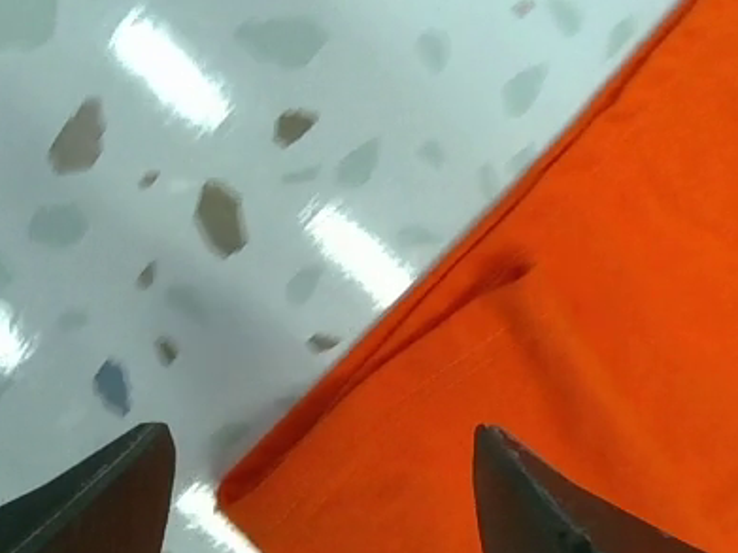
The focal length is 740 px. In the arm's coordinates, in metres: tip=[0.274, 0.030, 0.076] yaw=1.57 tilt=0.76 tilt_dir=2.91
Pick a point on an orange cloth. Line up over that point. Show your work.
Orange cloth: at (699, 312)
Going straight down, the gripper lands at: (279, 377)
Offset right in the picture ≈ 0.138 m
Offset up in the picture ≈ 0.017 m
Picture right, in the arm's axes = (cos(yaw), sin(yaw)) = (cos(1.57), sin(1.57)) = (0.001, 1.000)
Picture up, in the arm's axes = (-sin(yaw), cos(yaw)) = (-1.000, 0.001)
Move = offset right × picture right + offset up × picture up = 0.138 × (0.001, 1.000) + 0.017 × (-1.000, 0.001) = (-0.017, 0.138) m
Goal = tip + move = (0.274, 0.030) + (-0.017, 0.138) = (0.257, 0.168) m
Length of the move = √((-0.017)² + 0.138²) = 0.139 m
Already lined up (within 0.02 m)? 0.139 ≥ 0.02, so no
